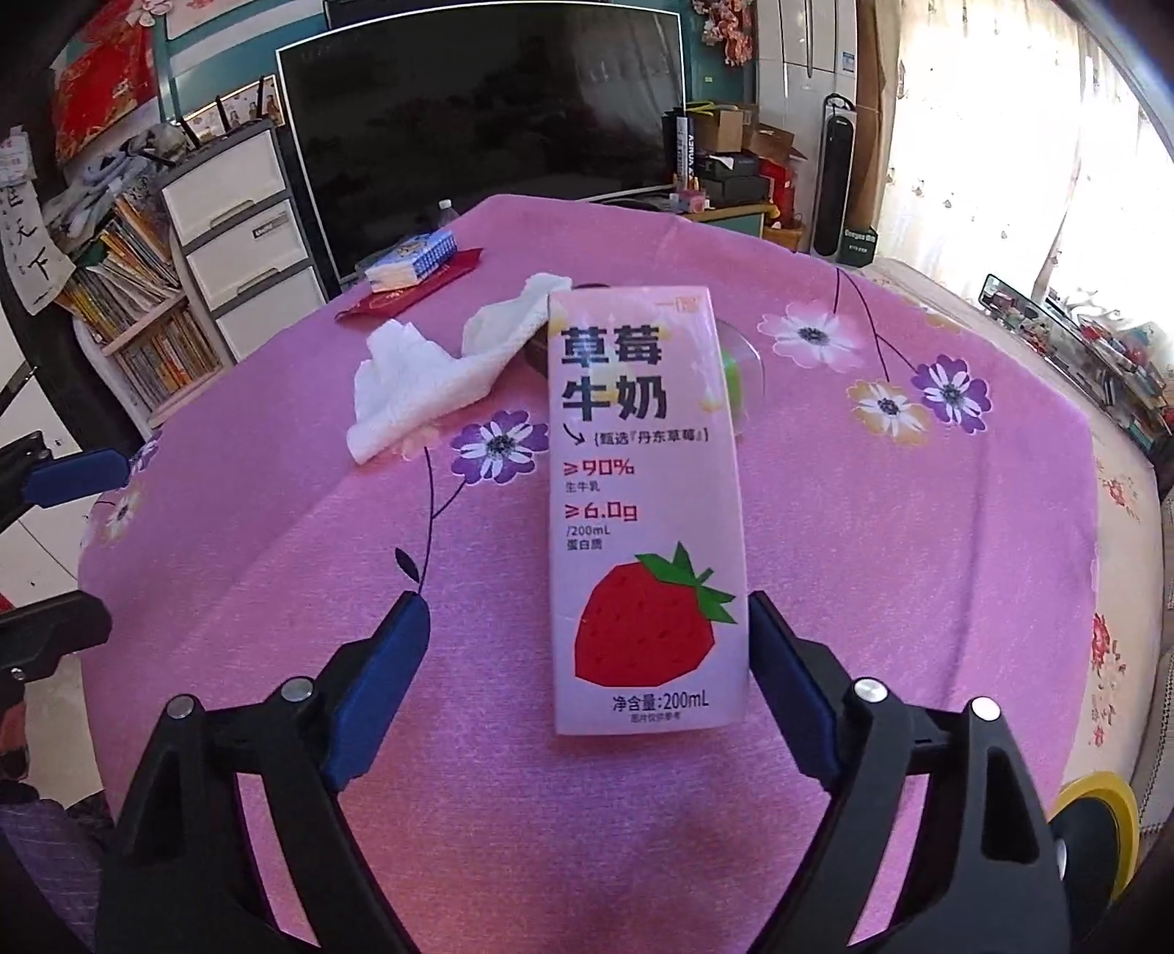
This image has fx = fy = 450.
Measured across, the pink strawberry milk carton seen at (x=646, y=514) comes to 5 cm.
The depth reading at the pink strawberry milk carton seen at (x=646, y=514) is 11 cm.
